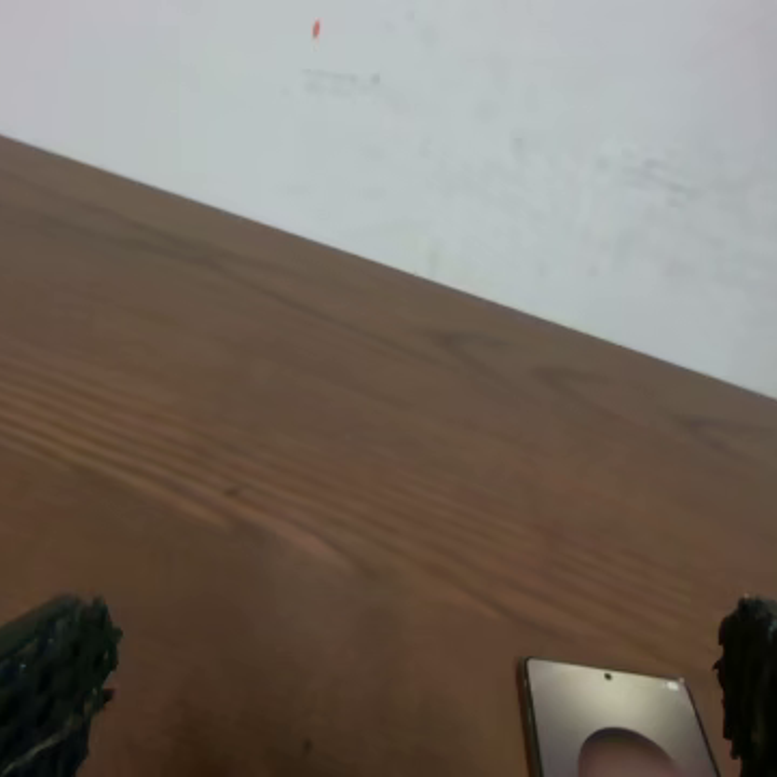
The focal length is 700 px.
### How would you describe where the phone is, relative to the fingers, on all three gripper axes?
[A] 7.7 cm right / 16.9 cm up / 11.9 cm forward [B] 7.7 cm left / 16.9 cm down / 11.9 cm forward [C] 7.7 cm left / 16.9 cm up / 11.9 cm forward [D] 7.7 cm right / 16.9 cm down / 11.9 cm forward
D

